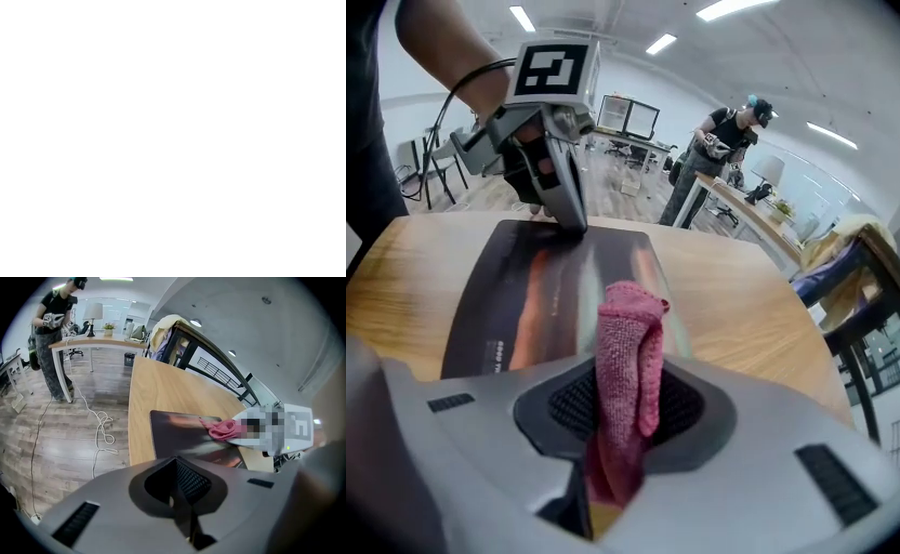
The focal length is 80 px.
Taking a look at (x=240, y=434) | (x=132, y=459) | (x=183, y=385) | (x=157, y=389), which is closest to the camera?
(x=132, y=459)

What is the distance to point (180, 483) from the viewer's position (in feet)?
0.271

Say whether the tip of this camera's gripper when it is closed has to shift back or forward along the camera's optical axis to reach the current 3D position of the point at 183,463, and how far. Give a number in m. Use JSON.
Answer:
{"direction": "back", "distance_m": 0.020}

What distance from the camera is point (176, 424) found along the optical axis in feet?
0.503

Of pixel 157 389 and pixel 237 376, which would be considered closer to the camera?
pixel 157 389

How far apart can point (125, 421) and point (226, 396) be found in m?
1.089

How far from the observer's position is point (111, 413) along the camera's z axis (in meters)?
0.889

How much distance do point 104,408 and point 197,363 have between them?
22.444 feet

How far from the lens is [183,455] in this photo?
0.117m

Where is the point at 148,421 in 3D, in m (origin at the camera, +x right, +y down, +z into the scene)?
(-0.042, 0.009, 0.133)

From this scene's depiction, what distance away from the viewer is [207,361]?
5.037 meters

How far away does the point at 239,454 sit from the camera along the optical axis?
0.174 m

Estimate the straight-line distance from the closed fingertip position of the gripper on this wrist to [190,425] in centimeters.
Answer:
7.4

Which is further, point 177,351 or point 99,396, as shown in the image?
point 99,396

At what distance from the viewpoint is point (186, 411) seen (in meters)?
0.201

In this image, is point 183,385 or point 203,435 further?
point 183,385

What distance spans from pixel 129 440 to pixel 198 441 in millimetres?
120

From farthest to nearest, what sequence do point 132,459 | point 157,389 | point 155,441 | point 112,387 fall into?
1. point 112,387
2. point 157,389
3. point 155,441
4. point 132,459

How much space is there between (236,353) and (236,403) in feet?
17.815

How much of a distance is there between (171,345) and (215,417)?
0.509 metres

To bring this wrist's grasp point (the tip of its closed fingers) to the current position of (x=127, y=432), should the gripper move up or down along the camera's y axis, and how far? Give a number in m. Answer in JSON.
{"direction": "down", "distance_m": 0.137}

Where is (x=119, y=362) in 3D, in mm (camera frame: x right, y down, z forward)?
(-1416, -1422, 1685)

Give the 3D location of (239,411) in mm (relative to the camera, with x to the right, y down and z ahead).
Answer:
(472, -37, 488)

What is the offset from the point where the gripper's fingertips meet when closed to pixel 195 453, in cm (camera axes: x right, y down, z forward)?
(3.0, 1.0, 1.9)

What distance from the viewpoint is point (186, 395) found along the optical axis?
25.7cm

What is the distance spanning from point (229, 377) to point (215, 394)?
595.5 centimetres

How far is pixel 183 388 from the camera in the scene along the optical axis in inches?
10.96
